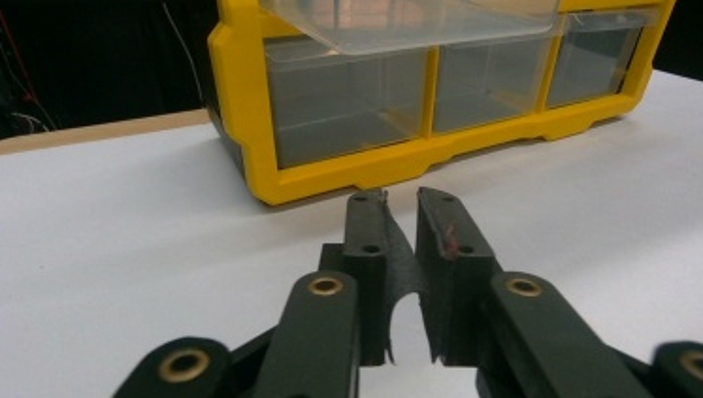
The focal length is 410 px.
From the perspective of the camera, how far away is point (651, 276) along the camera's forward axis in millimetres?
219

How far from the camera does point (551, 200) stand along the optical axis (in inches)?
11.25

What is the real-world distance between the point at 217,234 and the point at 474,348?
0.666ft

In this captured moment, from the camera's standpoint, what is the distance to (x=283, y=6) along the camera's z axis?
185 millimetres

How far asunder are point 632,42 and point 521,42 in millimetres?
148

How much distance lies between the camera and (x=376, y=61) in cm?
26.4

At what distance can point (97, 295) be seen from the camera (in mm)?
210

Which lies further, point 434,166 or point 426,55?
point 434,166

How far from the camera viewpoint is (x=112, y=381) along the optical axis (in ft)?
0.551

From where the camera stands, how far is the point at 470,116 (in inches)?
12.79

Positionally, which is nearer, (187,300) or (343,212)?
(187,300)

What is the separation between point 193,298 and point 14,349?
75mm

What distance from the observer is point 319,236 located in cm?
25.1

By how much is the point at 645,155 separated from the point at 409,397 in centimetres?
31.9

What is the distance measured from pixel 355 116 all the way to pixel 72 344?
0.653ft

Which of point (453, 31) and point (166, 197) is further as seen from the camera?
point (166, 197)

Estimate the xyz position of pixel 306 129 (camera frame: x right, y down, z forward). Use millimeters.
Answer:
(-29, -45, 265)

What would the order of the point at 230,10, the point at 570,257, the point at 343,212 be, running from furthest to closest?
the point at 343,212 → the point at 570,257 → the point at 230,10

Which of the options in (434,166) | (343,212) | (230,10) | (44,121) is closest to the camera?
(230,10)

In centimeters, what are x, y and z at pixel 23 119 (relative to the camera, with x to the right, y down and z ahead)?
(-123.6, -29.8, 156.1)

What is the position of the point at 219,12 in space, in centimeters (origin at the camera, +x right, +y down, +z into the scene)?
(-6.6, -9.3, 20.7)

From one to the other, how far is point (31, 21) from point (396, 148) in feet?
5.707

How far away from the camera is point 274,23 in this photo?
8.43 inches
